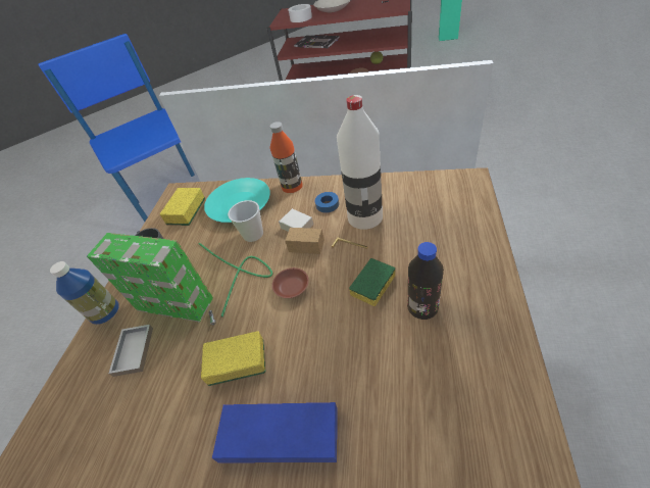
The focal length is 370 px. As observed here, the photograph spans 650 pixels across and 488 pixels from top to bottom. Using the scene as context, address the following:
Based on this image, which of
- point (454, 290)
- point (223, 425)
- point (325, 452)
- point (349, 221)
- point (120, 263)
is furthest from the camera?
point (349, 221)

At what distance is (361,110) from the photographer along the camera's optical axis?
0.724m

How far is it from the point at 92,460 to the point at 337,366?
44.5 centimetres

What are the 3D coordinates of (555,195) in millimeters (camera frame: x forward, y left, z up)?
(1849, -1143, 241)

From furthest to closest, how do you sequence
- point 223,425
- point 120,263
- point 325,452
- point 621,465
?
point 621,465
point 120,263
point 223,425
point 325,452

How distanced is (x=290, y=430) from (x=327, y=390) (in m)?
0.095

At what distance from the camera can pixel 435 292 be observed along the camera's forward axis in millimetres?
663

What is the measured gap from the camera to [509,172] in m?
2.016

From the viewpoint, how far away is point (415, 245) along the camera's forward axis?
85.3cm

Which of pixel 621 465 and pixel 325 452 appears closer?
pixel 325 452

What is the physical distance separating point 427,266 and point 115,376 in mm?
635

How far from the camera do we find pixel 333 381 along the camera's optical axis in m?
0.668

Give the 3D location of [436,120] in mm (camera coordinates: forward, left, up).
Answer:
(1106, -330, 364)

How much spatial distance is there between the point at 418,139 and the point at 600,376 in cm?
100.2

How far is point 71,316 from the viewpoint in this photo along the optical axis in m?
1.778

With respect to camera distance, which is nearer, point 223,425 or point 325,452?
point 325,452

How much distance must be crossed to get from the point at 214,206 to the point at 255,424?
0.618 m

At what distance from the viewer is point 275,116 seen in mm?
1157

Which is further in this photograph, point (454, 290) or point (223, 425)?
point (454, 290)

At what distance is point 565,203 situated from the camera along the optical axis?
5.914 feet

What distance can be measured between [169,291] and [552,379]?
126.2 cm

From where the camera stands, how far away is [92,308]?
79.8 centimetres

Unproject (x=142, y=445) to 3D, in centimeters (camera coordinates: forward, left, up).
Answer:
(64.1, 31.2, -34.5)
